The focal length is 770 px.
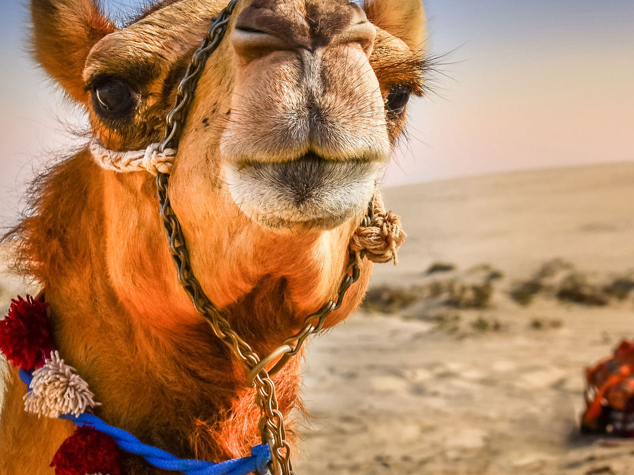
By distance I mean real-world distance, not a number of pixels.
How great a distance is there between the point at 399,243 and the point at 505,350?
9.95 metres

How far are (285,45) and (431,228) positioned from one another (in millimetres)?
43375

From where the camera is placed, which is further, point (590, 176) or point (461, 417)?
point (590, 176)

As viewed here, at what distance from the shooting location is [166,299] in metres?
1.87

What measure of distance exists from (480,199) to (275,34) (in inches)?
2115

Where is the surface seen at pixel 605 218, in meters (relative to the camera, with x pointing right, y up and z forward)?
(14.44, 0.97, 37.94)

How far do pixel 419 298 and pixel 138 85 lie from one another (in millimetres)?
16744

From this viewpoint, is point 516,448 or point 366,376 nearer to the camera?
point 516,448

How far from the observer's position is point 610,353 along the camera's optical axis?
10928 millimetres

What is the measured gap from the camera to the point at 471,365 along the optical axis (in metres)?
10.2

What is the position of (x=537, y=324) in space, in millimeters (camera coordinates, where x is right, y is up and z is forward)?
(3912, -1535, 13473)

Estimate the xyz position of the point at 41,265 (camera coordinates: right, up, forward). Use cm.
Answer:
(-80, -8, 228)

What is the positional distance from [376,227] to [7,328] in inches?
41.4

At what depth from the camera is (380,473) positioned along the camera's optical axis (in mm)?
6060

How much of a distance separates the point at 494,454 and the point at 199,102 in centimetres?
544

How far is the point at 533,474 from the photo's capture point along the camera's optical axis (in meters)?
5.71

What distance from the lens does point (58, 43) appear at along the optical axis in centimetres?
212

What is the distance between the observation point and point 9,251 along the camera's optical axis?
248 centimetres

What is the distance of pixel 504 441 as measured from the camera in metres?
6.69

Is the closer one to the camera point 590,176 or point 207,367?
point 207,367

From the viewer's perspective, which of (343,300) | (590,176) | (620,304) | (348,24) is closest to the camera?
(348,24)

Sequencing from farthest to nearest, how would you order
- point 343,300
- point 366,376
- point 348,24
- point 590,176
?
point 590,176, point 366,376, point 343,300, point 348,24

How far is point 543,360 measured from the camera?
10374mm
